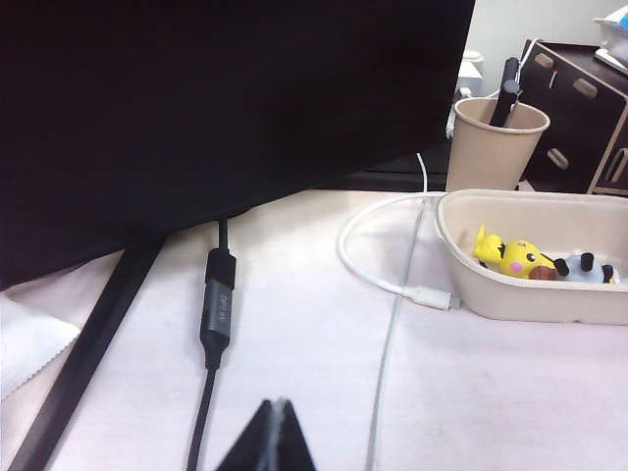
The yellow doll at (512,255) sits 272 mm from the gripper's fingertips.
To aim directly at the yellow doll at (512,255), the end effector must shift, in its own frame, down.
